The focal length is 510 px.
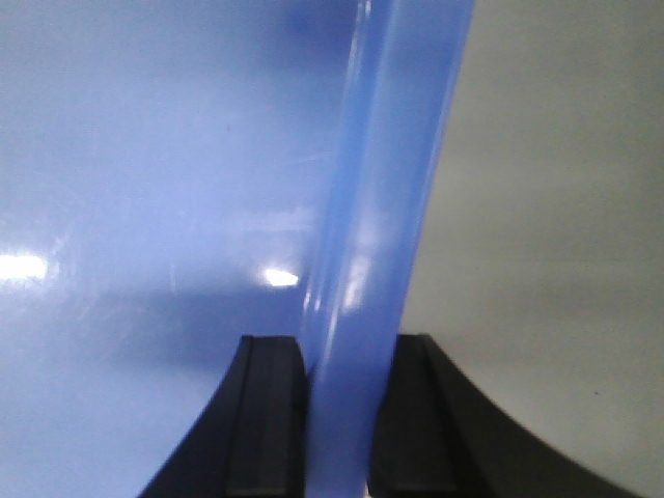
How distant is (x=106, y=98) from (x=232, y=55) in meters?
0.037

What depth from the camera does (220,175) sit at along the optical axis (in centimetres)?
14.8

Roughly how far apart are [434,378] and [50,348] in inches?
4.64

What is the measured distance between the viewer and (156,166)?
0.484 ft

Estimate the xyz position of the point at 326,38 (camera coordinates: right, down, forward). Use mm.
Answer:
(-2, -53, 142)

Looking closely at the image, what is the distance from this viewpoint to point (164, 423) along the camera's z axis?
157 millimetres

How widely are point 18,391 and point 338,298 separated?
0.114 meters

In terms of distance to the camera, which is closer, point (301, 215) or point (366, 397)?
point (366, 397)

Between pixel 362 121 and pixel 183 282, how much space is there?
0.070m

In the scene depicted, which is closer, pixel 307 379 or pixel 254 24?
pixel 307 379

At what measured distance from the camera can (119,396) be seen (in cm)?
15.4

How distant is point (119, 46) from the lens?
142 mm

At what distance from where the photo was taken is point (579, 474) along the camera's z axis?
63mm

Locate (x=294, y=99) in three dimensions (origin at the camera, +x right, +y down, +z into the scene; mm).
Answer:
(-11, -37, 144)

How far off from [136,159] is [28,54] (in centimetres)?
3.9

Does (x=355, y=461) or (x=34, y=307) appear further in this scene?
(x=34, y=307)

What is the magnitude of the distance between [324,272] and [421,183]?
60mm

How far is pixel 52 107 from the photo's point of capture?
0.471ft

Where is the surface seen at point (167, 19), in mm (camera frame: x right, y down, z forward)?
(-45, -58, 141)

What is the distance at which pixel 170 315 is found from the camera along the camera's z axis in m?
0.153

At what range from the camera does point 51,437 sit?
0.510 ft
